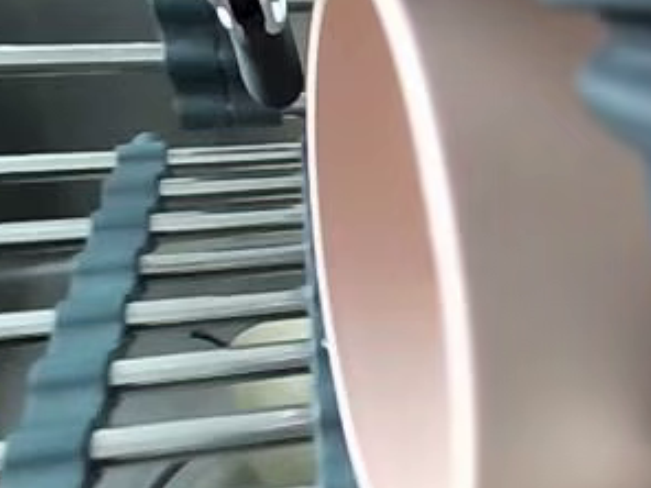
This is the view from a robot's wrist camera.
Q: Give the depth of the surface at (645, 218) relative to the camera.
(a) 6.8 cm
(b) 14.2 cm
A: (a) 6.8 cm
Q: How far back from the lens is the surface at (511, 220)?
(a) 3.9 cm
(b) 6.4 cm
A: (b) 6.4 cm
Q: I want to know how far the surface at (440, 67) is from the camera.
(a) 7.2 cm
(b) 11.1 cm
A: (a) 7.2 cm
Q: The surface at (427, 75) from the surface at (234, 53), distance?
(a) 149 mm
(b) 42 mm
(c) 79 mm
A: (a) 149 mm
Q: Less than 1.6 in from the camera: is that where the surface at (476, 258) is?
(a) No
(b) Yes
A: (a) No
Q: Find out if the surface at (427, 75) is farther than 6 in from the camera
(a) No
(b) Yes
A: (a) No
